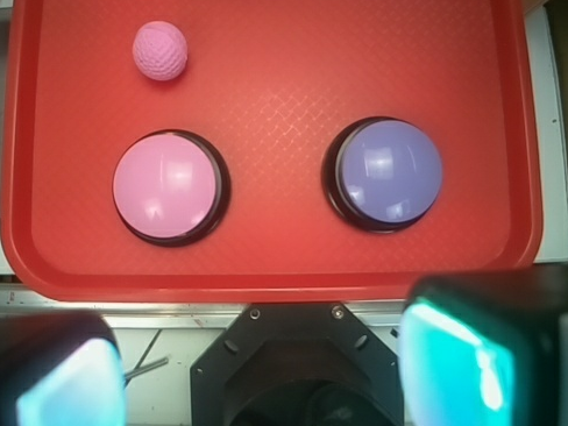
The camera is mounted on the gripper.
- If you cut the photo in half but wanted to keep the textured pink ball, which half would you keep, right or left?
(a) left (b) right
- (a) left
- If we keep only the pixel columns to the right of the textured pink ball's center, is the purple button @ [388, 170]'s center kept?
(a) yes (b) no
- (a) yes
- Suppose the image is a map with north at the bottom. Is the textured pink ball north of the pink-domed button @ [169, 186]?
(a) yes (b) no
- (b) no
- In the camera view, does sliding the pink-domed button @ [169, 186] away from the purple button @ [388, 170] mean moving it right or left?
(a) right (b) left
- (b) left
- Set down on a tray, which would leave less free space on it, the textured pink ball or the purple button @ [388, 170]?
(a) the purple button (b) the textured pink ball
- (a) the purple button
